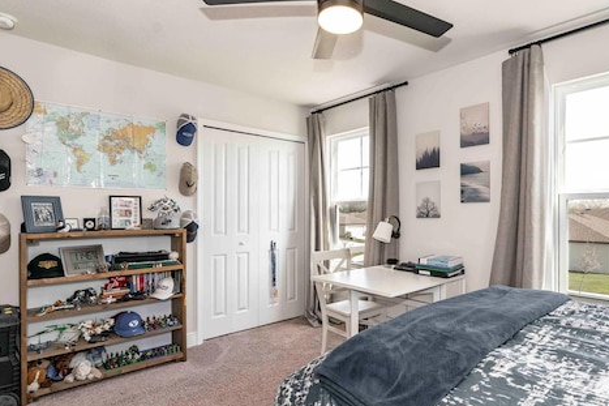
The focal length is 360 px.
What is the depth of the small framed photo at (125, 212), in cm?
297.9
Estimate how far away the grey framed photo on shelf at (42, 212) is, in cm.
252.5
